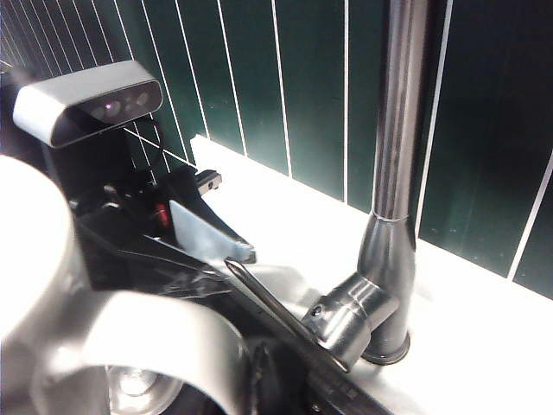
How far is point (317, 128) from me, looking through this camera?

About 38.9 cm

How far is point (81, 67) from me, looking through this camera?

About 78.7 cm

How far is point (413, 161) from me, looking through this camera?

About 22.6 cm

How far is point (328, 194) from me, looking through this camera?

About 42.7 cm

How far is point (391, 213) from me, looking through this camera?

About 24.6 cm

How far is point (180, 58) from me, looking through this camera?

About 51.1 cm

